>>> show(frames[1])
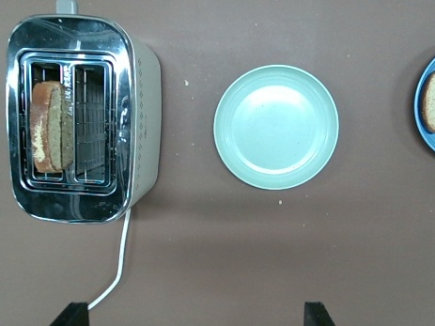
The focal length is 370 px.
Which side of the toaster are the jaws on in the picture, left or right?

right

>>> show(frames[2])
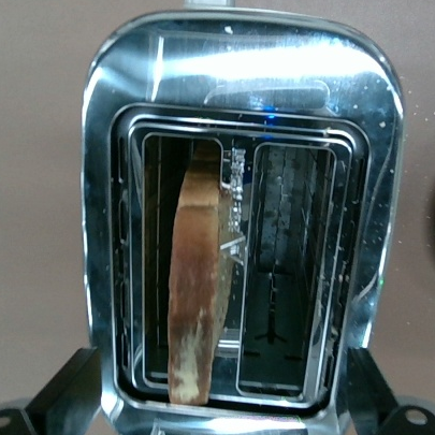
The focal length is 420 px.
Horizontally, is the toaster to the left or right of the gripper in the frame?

right

